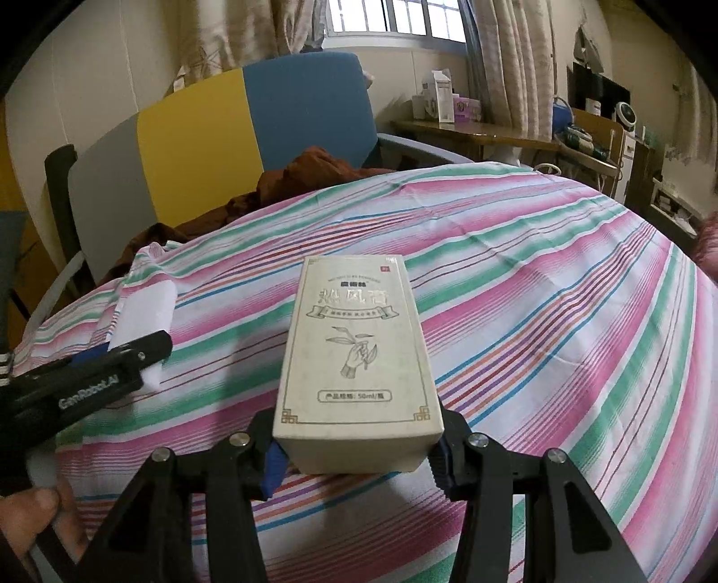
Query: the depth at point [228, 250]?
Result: Depth: 264 mm.
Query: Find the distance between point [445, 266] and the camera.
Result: Depth: 208 mm.
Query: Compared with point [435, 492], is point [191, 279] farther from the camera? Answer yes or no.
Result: Yes.
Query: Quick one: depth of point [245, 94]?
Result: Point [245, 94] sits about 574 mm away.
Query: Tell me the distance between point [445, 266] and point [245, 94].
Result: Roughly 818 mm in a straight line.
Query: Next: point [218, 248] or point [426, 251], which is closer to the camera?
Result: Going with point [426, 251].
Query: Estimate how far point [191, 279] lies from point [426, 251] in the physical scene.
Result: They're about 221 mm apart.
